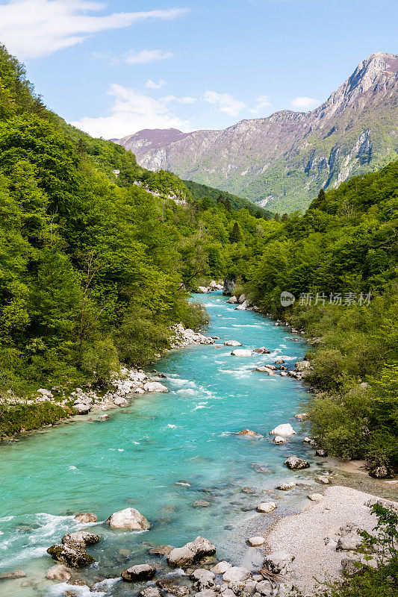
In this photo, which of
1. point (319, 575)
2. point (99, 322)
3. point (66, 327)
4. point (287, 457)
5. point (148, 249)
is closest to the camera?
point (319, 575)

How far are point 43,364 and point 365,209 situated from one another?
2442 inches

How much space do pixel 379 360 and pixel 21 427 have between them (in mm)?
19951

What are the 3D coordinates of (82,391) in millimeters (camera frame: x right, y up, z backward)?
(-7393, -5900, -25641)

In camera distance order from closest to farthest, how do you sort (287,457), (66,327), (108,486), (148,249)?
(108,486), (287,457), (66,327), (148,249)

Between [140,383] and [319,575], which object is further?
[140,383]

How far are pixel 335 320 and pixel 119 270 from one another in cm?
2075

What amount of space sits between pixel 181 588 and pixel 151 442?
32.7 ft

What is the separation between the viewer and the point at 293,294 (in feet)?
191

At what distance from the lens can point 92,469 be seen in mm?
17547

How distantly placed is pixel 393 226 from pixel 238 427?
1274 inches

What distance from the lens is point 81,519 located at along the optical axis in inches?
545

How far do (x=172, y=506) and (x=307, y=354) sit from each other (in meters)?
20.9

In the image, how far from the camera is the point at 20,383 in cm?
2128

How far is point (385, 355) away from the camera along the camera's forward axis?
23.3m

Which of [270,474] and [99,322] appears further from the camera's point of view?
[99,322]

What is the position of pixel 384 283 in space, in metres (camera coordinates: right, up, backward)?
(17.68, 1.46, -38.41)

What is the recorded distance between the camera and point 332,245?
5200 centimetres

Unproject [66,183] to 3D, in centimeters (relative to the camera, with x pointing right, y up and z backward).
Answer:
(-1068, 921, -3247)

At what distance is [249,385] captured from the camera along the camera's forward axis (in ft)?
96.8

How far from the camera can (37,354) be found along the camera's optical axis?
24.7 m

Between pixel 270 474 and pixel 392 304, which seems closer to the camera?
pixel 270 474

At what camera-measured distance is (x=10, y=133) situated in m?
30.7
